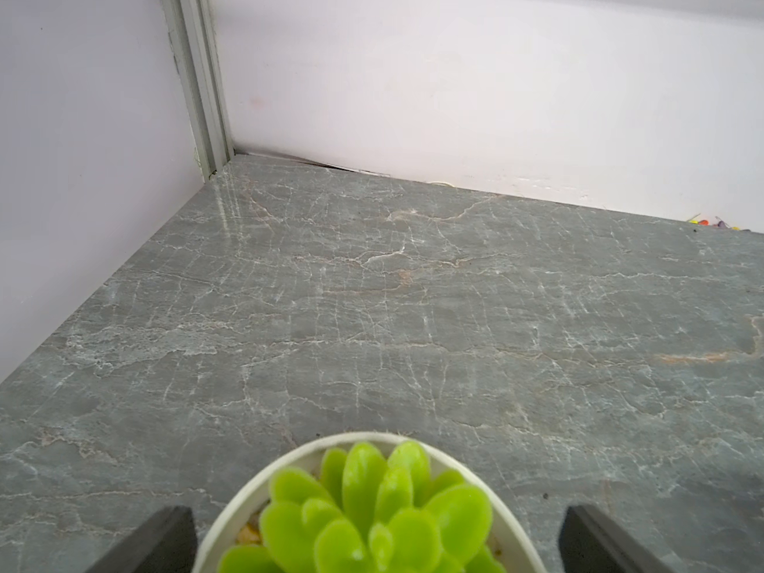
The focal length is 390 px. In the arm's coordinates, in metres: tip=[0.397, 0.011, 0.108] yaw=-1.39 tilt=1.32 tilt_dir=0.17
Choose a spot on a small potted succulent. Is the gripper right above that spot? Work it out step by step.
Small potted succulent: at (369, 558)
Going straight down, the gripper lands at: (370, 526)
Offset right in the picture ≈ -0.001 m
Offset up in the picture ≈ -0.012 m
Picture right, in the arm's axes = (cos(yaw), sin(yaw)) = (cos(-1.39), sin(-1.39)) = (0.180, -0.984)
Picture up, in the arm's axes = (-sin(yaw), cos(yaw)) = (0.984, 0.180)
Move = offset right · picture right + offset up · picture up = -0.001 · (0.180, -0.984) + (-0.012) · (0.984, 0.180) = (-0.012, -0.001) m
Target = tip + move = (0.397, 0.011) + (-0.012, -0.001) = (0.385, 0.010) m
Length of the move = √((-0.012)² + (-0.001)²) = 0.012 m
Lined up (within 0.02 m)? 0.012 < 0.02, so yes
